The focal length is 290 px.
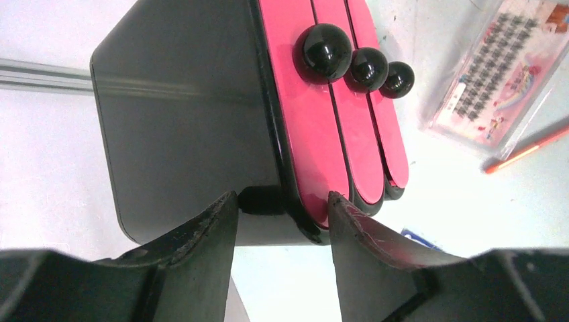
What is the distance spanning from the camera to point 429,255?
2.59 inches

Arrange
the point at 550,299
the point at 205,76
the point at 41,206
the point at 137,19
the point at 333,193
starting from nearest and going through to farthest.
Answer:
the point at 550,299 → the point at 333,193 → the point at 205,76 → the point at 137,19 → the point at 41,206

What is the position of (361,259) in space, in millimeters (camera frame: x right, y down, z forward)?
(21, 27, 79)

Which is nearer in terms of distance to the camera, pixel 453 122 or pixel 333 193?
pixel 333 193

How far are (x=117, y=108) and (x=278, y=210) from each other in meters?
0.172

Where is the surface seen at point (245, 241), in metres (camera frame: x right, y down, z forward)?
(-0.022, 0.042, 0.155)

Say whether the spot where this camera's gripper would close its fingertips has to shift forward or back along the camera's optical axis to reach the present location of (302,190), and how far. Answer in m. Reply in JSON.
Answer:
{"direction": "back", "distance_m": 0.019}

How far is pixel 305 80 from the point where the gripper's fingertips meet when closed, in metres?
0.062

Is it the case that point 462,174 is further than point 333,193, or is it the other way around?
point 462,174

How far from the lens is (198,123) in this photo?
0.166 metres

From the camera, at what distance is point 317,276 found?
352mm

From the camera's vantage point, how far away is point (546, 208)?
0.713 ft

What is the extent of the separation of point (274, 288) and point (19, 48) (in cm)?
49.0

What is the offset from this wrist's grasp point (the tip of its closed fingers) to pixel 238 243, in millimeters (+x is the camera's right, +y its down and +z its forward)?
(-25, 27, 10)

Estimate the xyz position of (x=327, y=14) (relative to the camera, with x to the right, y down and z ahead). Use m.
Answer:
(0.028, -0.099, 0.192)

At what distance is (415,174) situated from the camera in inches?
10.72

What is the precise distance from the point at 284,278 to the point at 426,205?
21.0 cm

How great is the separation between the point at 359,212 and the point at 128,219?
0.197 m

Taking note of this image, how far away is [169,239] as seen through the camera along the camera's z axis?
85mm

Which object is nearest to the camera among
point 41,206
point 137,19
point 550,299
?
point 550,299

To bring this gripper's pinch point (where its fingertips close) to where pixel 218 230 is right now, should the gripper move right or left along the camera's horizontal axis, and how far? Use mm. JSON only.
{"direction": "left", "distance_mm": 22}

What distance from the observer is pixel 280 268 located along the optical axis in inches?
15.25

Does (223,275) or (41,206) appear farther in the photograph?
(41,206)

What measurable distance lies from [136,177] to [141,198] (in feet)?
0.055

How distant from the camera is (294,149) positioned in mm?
133

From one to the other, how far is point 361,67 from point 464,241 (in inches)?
7.14

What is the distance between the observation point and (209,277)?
0.286ft
